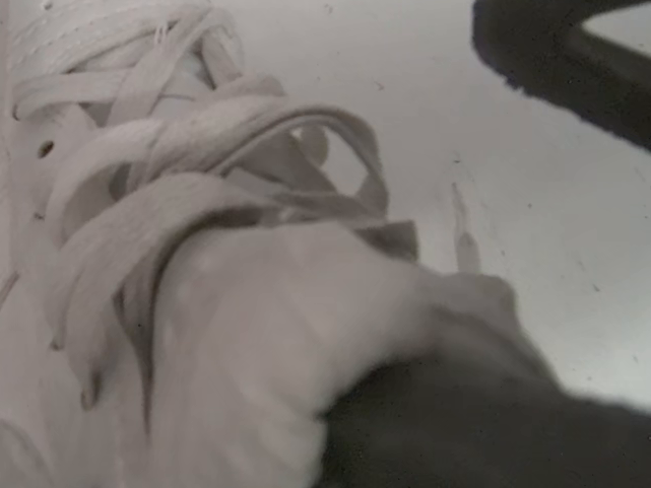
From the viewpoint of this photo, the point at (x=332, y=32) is 252 mm away.
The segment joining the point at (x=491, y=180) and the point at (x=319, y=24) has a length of 79 mm.
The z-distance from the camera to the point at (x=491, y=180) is 270 mm.
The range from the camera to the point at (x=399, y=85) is 261 mm.
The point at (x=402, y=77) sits 263 mm from the camera.
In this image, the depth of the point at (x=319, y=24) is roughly 250 mm.
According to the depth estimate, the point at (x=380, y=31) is 264 mm from the camera.
